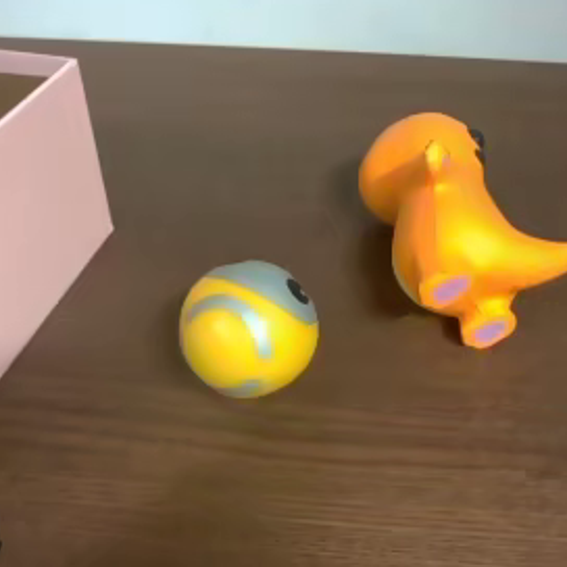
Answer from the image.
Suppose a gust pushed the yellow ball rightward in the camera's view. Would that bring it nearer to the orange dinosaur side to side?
yes
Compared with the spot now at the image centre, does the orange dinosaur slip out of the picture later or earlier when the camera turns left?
earlier
